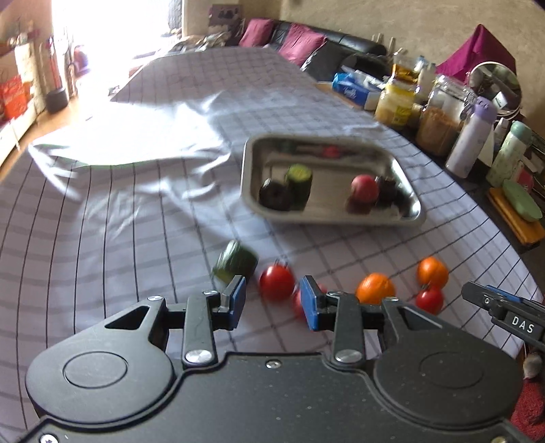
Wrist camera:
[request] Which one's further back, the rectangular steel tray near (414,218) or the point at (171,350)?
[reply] the rectangular steel tray near (414,218)
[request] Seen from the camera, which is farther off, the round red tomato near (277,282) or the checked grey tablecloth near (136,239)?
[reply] the checked grey tablecloth
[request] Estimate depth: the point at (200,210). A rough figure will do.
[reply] about 31 centimetres
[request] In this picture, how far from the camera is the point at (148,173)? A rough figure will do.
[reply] about 35 centimetres
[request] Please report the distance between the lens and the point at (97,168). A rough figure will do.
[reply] about 33 centimetres
